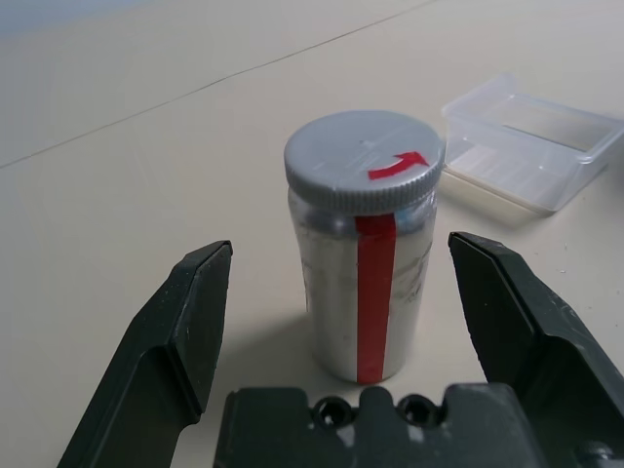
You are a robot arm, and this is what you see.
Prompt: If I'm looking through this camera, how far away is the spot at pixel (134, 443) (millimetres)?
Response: 71 millimetres.

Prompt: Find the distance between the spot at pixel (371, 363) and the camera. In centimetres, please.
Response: 17.6 centimetres.

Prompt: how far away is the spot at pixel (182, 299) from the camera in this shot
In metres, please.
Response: 0.089 metres.

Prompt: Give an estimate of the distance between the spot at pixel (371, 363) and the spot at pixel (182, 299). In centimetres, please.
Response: 11.3 centimetres.

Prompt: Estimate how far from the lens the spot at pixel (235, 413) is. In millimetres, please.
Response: 60 millimetres.

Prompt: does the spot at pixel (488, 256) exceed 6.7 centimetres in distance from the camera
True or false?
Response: True.

